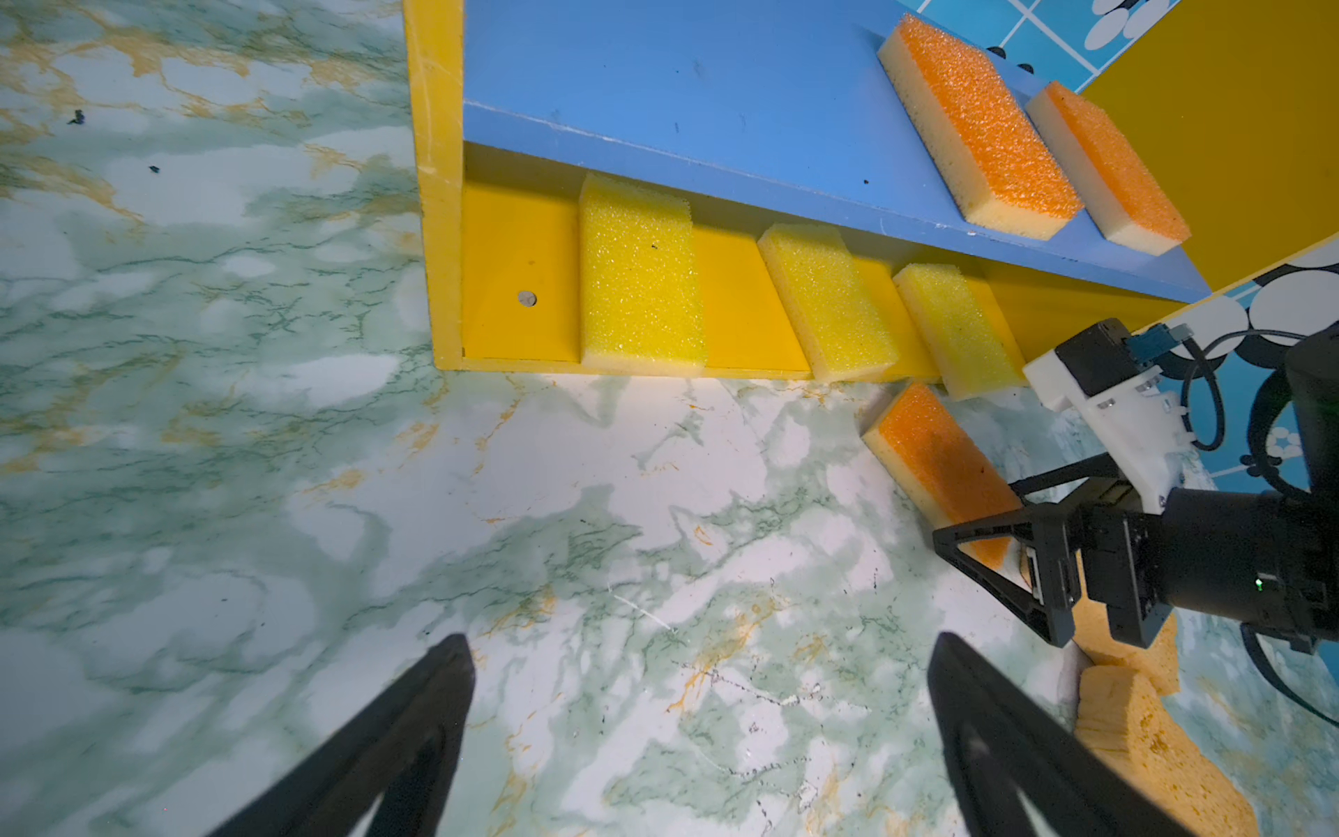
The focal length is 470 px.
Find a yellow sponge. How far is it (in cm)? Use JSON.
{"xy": [644, 335], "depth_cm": 25.8}
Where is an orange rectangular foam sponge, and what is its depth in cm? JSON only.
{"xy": [1132, 210], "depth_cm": 28.6}
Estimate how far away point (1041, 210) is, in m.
0.224
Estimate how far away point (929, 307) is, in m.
0.396
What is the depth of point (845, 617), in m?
0.273
